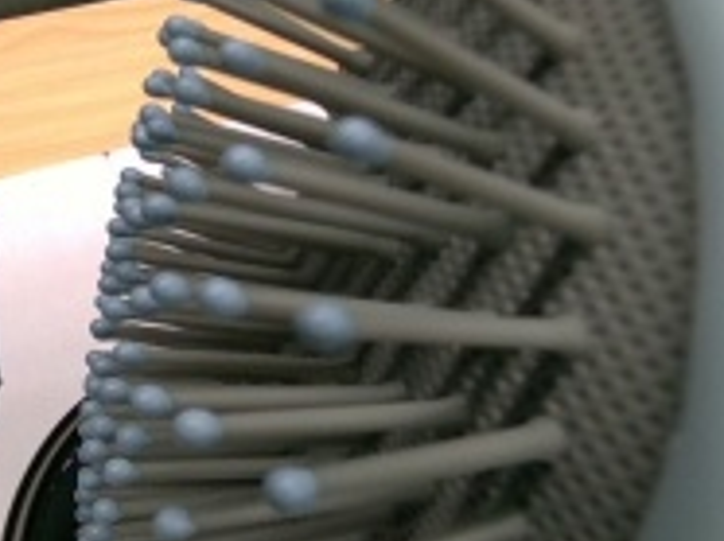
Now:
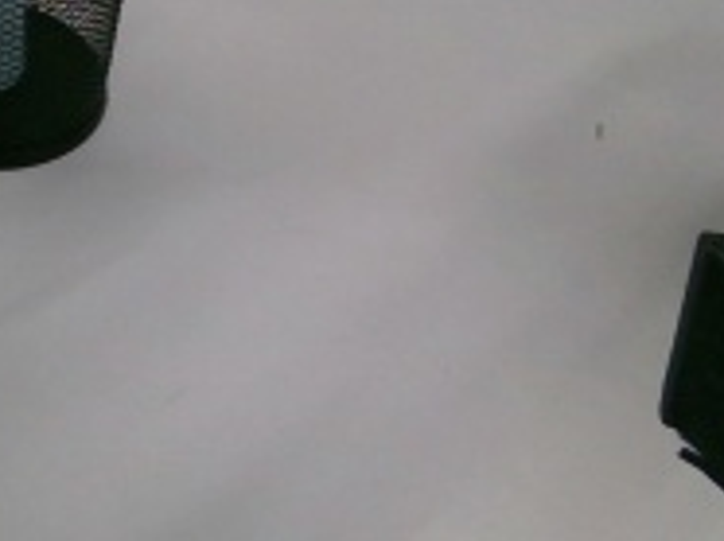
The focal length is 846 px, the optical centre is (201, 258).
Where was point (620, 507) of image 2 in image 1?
out of view
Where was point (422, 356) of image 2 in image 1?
out of view
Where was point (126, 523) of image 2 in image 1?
out of view
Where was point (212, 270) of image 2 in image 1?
out of view
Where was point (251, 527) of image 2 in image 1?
out of view
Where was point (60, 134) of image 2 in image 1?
out of view
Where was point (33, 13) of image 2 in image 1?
out of view
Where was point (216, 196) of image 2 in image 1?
out of view
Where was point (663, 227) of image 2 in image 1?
out of view
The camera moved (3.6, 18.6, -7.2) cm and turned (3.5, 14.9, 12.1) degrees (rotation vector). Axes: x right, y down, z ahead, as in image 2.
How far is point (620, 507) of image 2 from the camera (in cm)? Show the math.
Same point in image 1: out of view, so can't triangulate
Estimated depth: about 24.2 cm
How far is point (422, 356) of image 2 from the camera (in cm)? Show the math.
Same point in image 1: out of view, so can't triangulate
Estimated depth: about 26.1 cm
